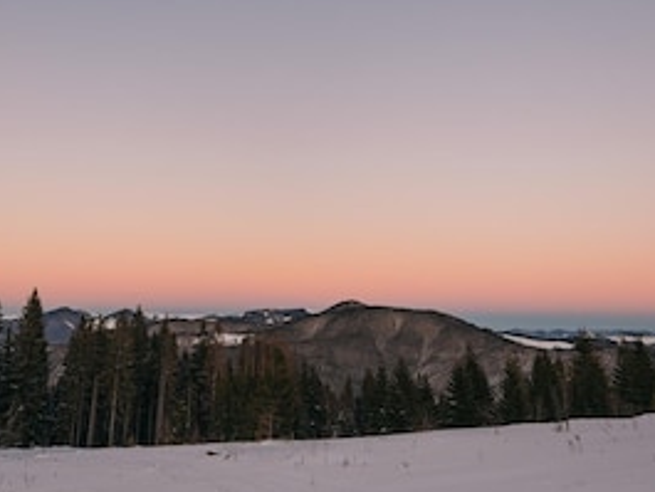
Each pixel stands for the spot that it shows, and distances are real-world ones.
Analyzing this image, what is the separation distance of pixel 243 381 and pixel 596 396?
3174 cm

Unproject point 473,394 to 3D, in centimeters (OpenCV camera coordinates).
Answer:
(1305, 1321, 6997)

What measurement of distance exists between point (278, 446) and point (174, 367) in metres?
50.1

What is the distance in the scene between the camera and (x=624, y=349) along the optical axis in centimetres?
7202

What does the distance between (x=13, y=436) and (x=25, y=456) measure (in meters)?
37.1

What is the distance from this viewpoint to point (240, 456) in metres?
22.5

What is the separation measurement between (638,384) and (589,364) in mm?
4455

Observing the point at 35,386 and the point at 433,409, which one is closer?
the point at 35,386

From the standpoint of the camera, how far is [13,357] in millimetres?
65143

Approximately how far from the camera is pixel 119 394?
68149 mm

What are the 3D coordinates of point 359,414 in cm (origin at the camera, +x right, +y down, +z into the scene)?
(304, 1760, 8109)

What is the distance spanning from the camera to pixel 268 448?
82.9 ft

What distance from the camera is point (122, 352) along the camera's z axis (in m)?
67.6

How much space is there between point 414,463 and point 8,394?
56073 mm

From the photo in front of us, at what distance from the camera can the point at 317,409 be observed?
81202 mm

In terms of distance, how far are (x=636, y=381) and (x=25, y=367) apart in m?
54.5

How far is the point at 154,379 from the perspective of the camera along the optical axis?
76221 millimetres

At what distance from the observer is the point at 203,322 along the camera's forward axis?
80736 millimetres

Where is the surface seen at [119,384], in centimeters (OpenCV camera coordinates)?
(-1944, 1250, 6758)
